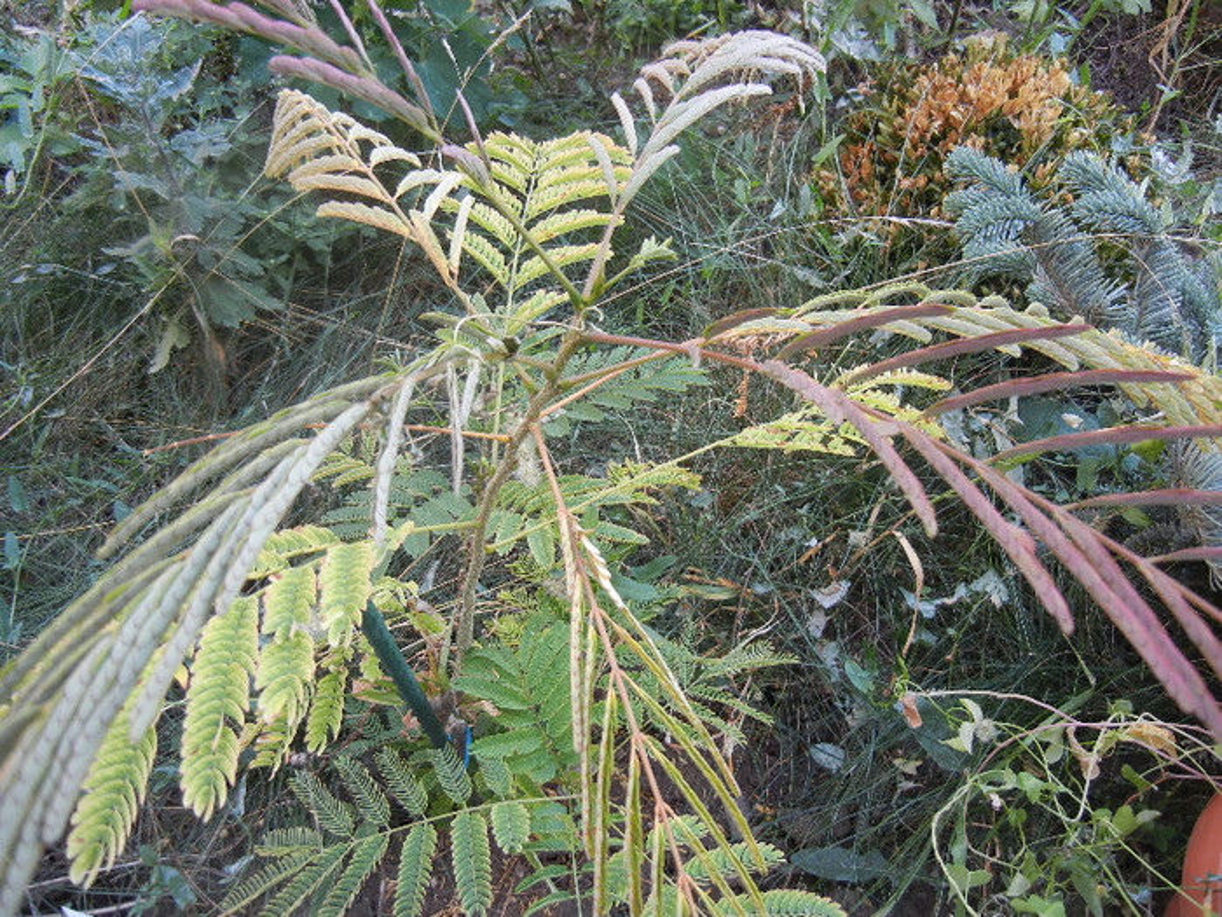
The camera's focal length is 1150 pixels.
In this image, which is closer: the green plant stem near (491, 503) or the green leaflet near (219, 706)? Looks like the green leaflet.
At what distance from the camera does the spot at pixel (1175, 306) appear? The spot at pixel (1175, 306) sits about 90.8 cm away.
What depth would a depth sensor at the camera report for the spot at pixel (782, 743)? Around 89.9 cm.
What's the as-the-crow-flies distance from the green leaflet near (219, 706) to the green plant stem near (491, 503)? Close to 18.6 cm.
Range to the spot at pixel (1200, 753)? Maybe 83.8 cm.
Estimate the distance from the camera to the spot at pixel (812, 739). Depth: 90.9 cm.
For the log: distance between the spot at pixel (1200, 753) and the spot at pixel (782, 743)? 30.2 cm
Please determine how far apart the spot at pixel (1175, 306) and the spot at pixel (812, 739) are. The distance is about 44.8 cm.
